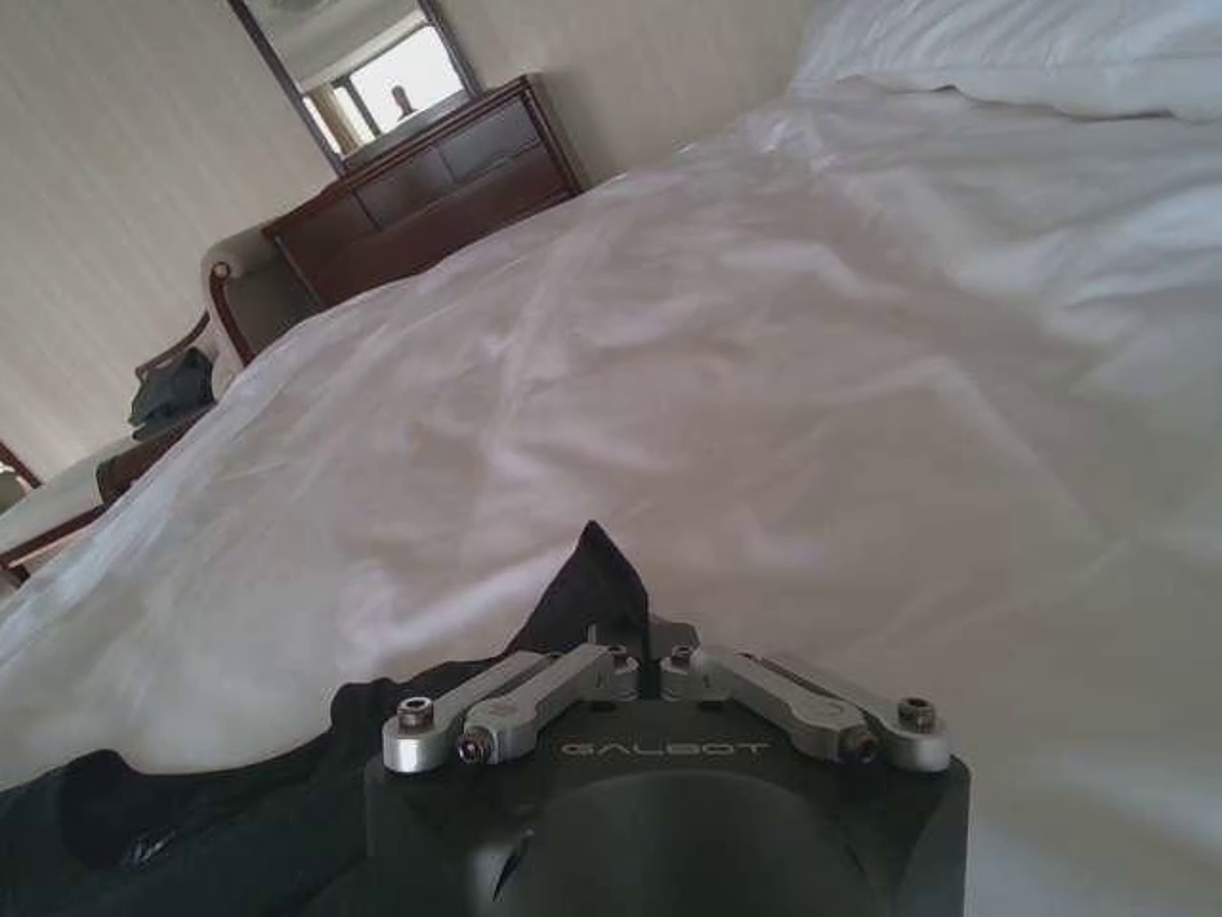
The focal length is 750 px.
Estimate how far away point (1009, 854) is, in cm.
14.5
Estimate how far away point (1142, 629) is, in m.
0.18
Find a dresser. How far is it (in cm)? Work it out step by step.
Pixel: (485, 167)
Endpoints: (289, 263), (556, 131)
Apparent size = √((556 − 289)² + (263 − 131)²) = 298 px
Real size ≈ 114.1 cm
Distance = focal length × real size / apparent size = 750 × 114.1 / 298 = 287.2 cm
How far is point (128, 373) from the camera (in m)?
3.59
